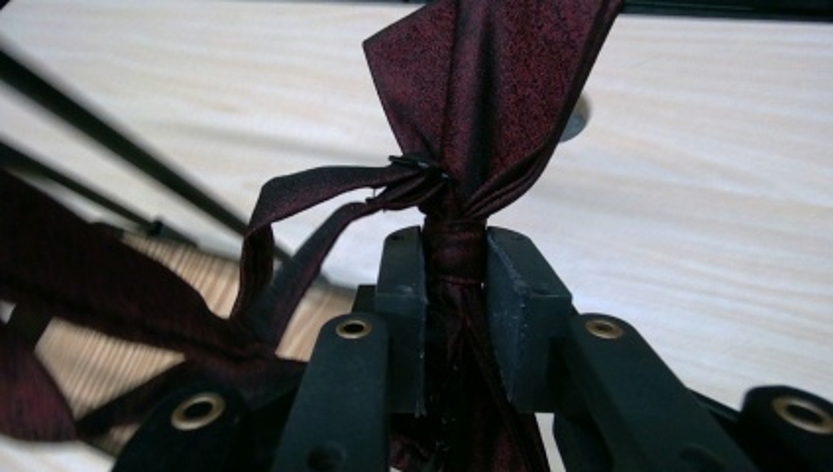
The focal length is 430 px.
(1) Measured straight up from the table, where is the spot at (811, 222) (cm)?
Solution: 0.0
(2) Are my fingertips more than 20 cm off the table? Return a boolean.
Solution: False.
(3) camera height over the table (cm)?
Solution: 20.7
